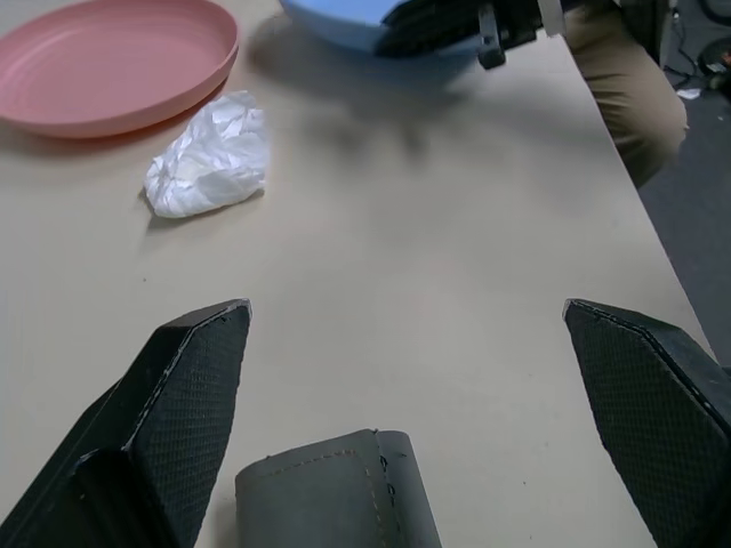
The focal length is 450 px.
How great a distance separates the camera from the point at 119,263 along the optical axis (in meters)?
0.25

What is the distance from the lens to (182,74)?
0.35m

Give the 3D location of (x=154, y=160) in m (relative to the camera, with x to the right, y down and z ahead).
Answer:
(-0.127, -0.070, 0.272)

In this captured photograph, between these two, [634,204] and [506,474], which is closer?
[506,474]

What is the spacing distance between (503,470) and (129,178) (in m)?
0.27

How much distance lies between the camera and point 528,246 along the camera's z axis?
23.9 centimetres

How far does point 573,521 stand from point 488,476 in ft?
0.10

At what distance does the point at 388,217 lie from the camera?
25.5 cm

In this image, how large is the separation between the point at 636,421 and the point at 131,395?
0.08 metres

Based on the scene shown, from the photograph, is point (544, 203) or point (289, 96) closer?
point (544, 203)

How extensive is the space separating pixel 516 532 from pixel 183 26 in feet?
1.45

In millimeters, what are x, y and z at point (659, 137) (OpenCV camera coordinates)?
(529, -249, 802)

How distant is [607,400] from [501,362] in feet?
0.38

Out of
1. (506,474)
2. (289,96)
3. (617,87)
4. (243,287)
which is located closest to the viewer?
(506,474)

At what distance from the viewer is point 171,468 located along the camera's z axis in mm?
64

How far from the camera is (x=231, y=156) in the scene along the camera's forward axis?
10.59 inches

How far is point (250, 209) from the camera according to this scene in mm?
266

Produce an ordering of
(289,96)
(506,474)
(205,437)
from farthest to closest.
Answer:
(289,96) > (506,474) > (205,437)

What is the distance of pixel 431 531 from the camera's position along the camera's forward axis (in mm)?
132

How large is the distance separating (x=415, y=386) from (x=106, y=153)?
0.26 metres

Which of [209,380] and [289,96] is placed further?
[289,96]

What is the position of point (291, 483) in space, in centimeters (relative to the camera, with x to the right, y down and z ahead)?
(-2.3, 6.4, 13.9)

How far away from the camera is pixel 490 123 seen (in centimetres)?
30.4
